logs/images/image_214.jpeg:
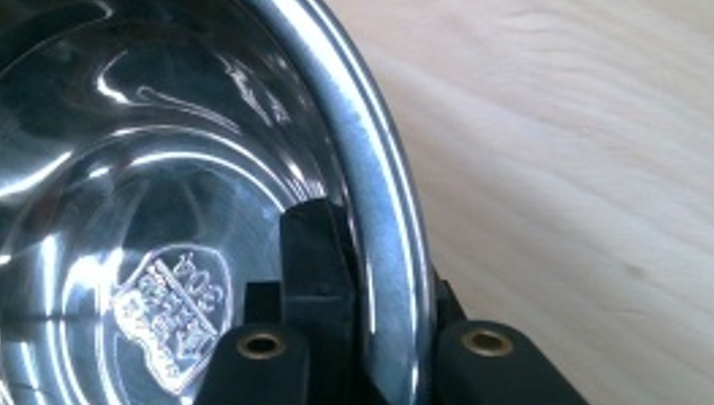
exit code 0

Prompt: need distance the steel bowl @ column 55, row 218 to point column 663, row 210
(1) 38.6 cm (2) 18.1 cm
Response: (2) 18.1 cm

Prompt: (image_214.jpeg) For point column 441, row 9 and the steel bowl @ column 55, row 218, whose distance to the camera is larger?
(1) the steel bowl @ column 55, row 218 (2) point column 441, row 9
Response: (2) point column 441, row 9

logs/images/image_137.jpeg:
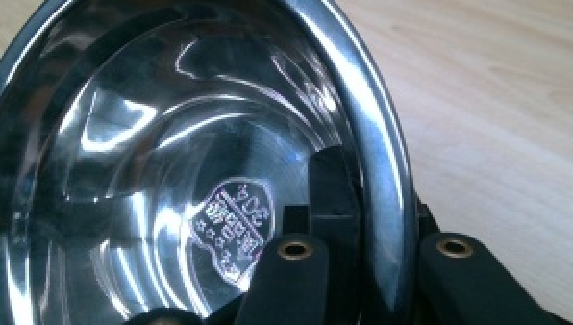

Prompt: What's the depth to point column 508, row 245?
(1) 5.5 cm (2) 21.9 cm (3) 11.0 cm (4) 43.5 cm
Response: (2) 21.9 cm

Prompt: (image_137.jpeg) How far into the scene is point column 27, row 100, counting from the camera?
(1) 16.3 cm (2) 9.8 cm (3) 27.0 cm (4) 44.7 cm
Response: (1) 16.3 cm

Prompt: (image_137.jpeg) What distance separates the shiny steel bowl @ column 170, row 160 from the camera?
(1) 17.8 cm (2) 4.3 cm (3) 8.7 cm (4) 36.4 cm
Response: (1) 17.8 cm

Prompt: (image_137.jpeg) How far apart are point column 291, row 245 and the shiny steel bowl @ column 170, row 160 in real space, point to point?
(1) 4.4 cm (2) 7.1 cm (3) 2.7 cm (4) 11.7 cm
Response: (4) 11.7 cm

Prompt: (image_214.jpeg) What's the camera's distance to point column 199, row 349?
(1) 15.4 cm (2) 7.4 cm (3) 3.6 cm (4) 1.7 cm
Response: (1) 15.4 cm

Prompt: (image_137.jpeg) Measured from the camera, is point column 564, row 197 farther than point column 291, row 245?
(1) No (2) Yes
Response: (2) Yes

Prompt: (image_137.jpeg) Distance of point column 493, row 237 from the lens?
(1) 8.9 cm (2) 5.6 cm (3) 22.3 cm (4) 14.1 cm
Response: (3) 22.3 cm

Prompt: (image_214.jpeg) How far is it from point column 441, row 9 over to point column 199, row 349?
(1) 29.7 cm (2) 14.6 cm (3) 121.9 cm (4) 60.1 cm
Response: (2) 14.6 cm

